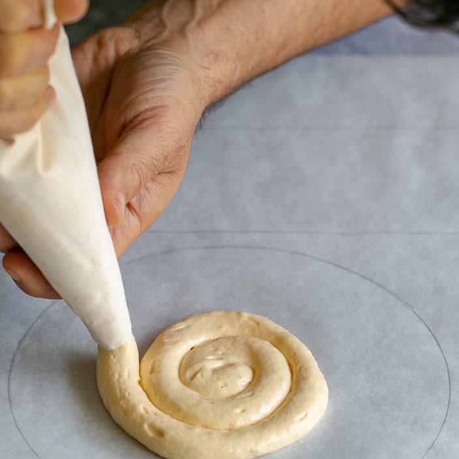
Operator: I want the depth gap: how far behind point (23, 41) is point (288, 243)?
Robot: 220 mm
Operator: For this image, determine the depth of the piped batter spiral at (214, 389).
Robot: 545 mm
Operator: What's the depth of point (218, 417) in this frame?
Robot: 531 mm
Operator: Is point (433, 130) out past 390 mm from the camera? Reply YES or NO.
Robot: YES
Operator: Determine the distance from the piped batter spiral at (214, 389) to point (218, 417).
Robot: 18 mm
